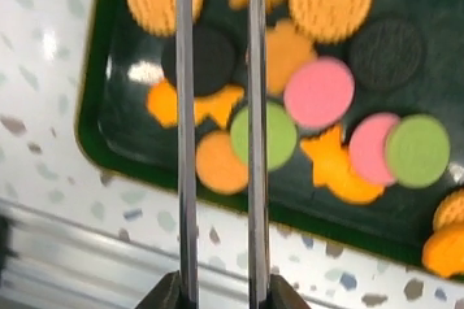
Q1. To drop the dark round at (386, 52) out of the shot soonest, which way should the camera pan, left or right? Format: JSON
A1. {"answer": "left"}

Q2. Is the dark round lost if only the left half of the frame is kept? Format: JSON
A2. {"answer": "yes"}

